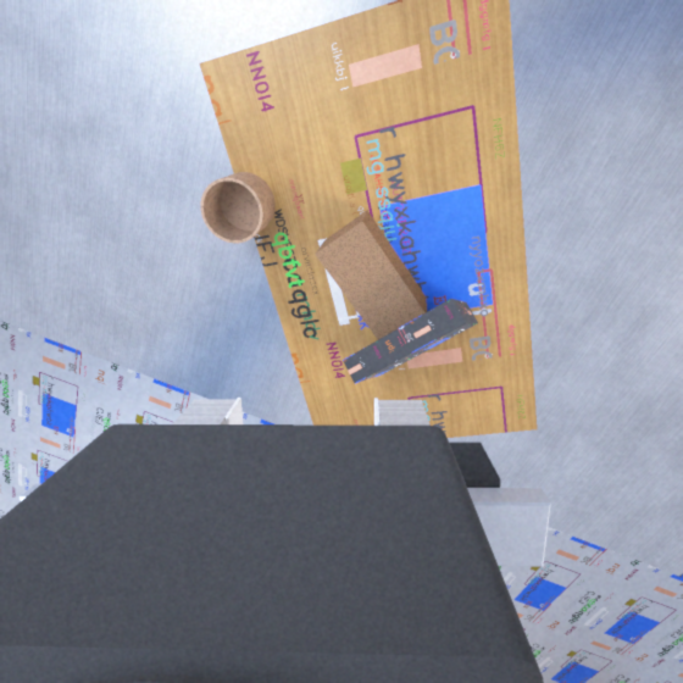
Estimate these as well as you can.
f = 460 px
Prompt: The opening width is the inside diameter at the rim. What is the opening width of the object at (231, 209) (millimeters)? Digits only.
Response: 53

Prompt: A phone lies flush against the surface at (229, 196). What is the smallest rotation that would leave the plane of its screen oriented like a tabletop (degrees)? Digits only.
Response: 0

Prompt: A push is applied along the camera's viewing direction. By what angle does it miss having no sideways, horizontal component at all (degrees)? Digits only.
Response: 28

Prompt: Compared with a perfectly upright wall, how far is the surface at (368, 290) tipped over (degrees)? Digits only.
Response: 90

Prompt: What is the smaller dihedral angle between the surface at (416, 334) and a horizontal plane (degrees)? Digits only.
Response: 28

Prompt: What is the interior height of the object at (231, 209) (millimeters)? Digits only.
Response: 39

